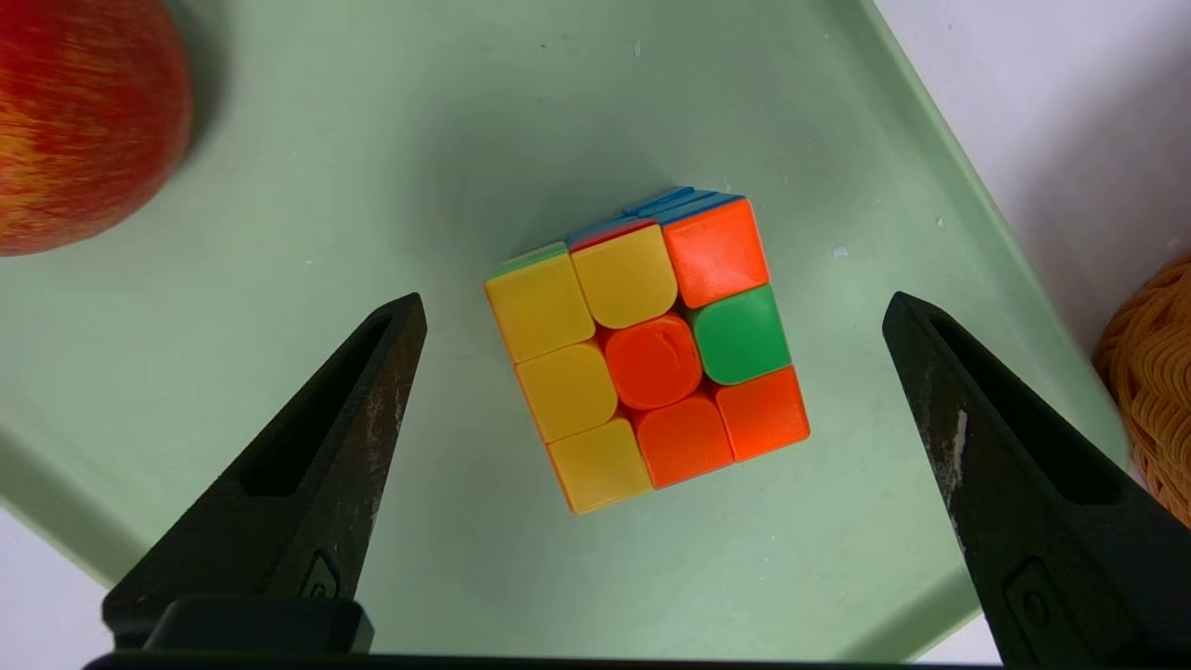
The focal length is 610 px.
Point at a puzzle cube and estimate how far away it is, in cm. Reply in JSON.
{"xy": [635, 308], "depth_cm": 12.3}
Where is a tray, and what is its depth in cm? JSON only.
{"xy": [428, 131], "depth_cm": 16.5}
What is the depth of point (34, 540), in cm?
18.5
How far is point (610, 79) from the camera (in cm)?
16.5
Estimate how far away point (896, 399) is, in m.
0.19
